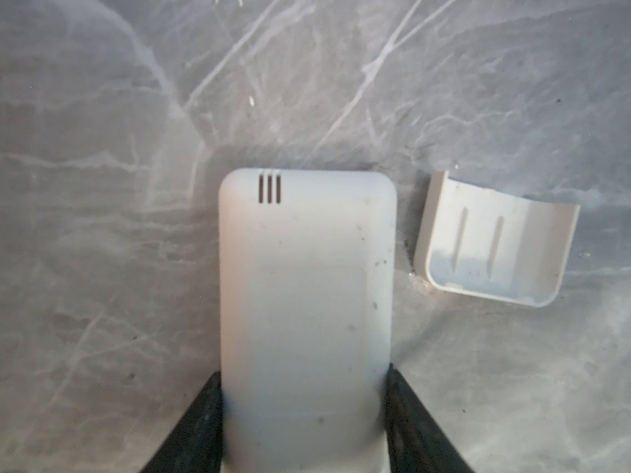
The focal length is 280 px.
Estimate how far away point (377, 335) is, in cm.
8.4
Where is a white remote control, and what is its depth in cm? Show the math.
Position in the image: (306, 286)
Edge pixels: (220, 325), (391, 325)
Span in pixels = 391 - 220 = 171 px
Real span: about 5.1 cm
Distance from the camera = focal length * real span / span in pixels = 280 * 5.1 / 171 = 8.4 cm
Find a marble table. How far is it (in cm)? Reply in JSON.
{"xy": [47, 200], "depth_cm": 8.5}
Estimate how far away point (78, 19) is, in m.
0.082
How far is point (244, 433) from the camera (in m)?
0.082
